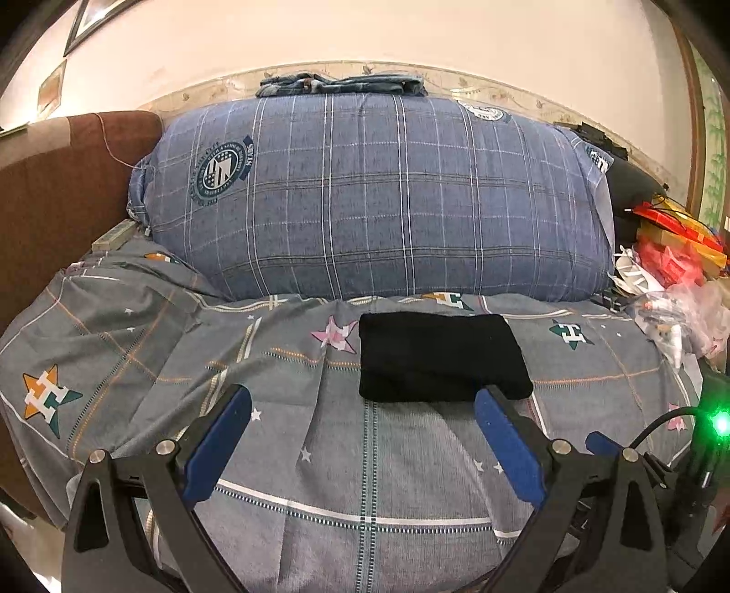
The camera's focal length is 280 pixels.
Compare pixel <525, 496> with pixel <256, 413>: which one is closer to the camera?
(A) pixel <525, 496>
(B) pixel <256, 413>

(A)

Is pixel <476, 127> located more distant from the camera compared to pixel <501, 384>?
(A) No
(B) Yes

(B)

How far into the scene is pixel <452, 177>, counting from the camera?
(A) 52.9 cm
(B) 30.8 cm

(A)

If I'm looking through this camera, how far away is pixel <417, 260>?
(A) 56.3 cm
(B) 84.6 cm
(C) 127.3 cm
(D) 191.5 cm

(A)

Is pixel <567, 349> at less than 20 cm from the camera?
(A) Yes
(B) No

(B)

